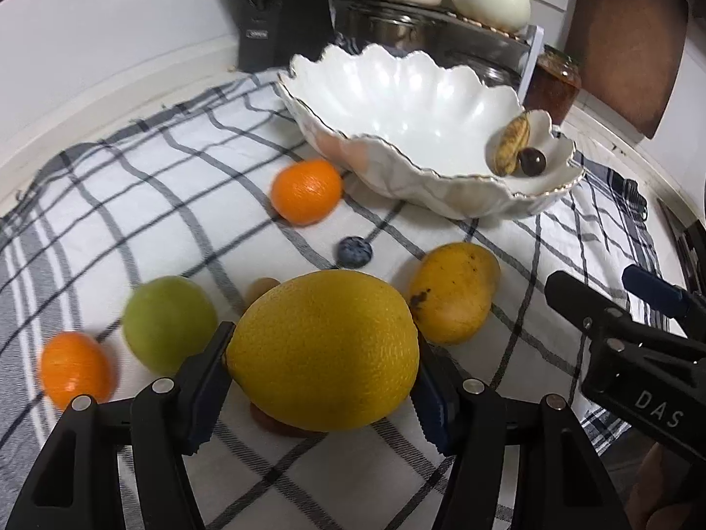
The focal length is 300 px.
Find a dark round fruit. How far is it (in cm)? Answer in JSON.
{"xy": [355, 251], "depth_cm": 18.0}
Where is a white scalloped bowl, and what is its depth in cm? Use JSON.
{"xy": [415, 127], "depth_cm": 30.9}
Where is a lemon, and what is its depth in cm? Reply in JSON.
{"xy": [325, 353], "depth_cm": 7.5}
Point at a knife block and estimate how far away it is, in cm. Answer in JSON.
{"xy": [295, 22], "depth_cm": 36.0}
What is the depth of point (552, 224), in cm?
22.5
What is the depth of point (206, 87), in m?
0.381
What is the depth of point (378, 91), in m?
0.318
